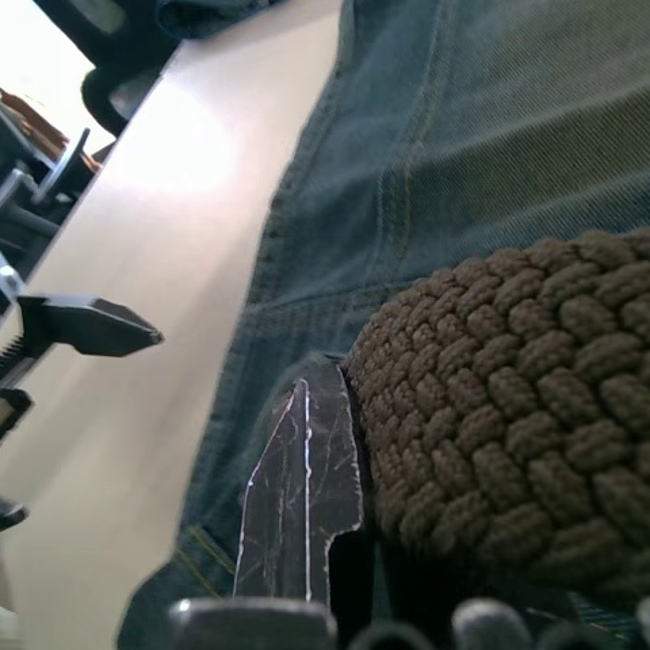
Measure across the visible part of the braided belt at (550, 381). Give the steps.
Real size ≈ 4.0 cm
Endpoints: (550, 240), (550, 584)
Size in pixels = 584 - 240 = 344 px
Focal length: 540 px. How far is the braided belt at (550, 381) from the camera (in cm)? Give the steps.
Depth = focal length × real size / size in pixels = 540 × 4.0 / 344 = 6.3 cm
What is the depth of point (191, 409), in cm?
24.4
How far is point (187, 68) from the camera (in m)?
0.536
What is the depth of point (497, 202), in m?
0.176
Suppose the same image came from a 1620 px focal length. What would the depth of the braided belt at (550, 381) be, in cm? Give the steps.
Depth = focal length × real size / size in pixels = 1620 × 4.0 / 344 = 18.8 cm
